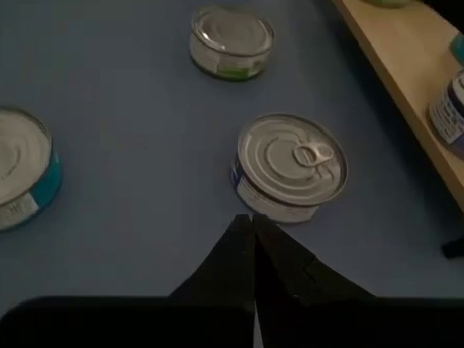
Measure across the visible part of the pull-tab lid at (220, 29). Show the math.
Real size ≈ 8.2 cm
Endpoints: (192, 26), (272, 35)
Size in the image = sqrt((272 - 192)^2 + (35 - 26)^2) = 81 px
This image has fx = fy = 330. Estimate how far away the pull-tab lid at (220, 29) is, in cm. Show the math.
Depth = focal length * real size / size in the image = 330 * 8.2 / 81 = 33.4 cm
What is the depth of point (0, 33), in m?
0.316
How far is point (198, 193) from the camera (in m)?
0.252
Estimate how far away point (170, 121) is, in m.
0.288
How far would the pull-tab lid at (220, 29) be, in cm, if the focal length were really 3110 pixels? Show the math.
Depth = focal length * real size / size in the image = 3110 * 8.2 / 81 = 314.8 cm
